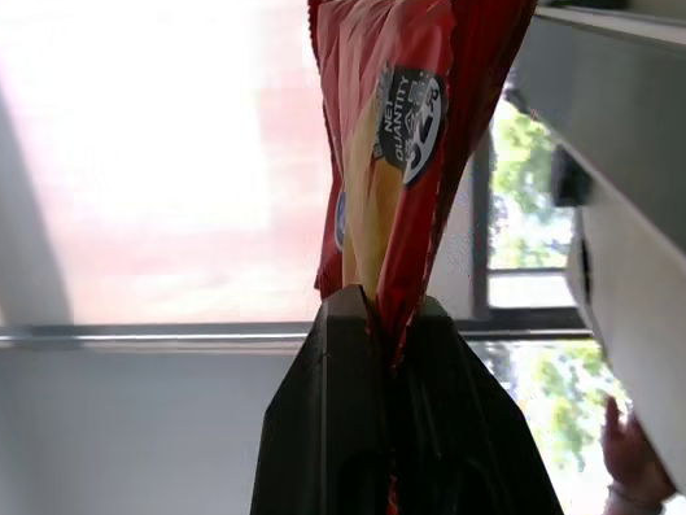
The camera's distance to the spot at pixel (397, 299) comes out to 2.9 inches.
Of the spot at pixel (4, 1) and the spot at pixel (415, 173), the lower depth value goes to the spot at pixel (415, 173).
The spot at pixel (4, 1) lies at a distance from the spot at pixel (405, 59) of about 39.2 inches.
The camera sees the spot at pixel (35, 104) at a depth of 34.3 inches.
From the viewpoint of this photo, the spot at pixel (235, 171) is 34.9 inches away.
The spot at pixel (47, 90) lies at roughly 33.8 inches from the camera.
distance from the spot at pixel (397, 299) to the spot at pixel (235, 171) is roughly 33.4 inches
